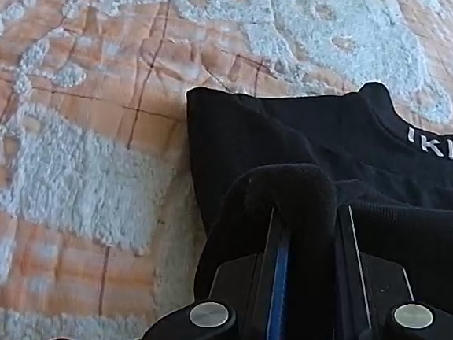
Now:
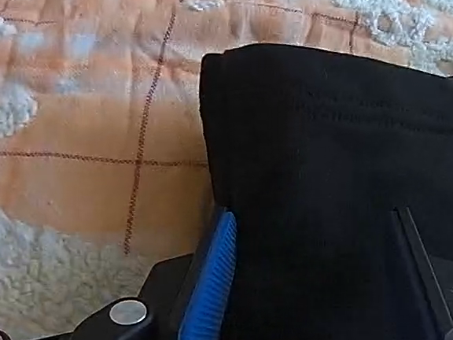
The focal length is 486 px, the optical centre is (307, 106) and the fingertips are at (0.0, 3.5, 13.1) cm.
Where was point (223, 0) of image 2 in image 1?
[187, 40]
